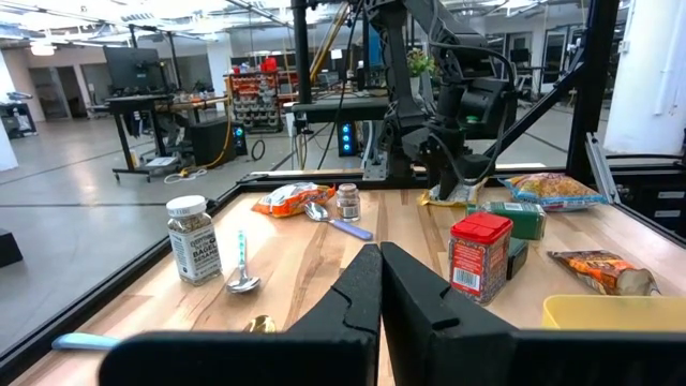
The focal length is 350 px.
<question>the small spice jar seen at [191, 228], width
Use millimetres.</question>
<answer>54 mm or so.</answer>
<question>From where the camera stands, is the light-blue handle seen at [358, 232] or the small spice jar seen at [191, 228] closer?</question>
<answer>The small spice jar.</answer>
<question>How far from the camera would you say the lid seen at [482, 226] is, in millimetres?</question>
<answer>Roughly 368 mm.</answer>
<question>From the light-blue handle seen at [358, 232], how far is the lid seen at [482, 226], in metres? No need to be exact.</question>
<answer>Roughly 0.23 m in a straight line.</answer>
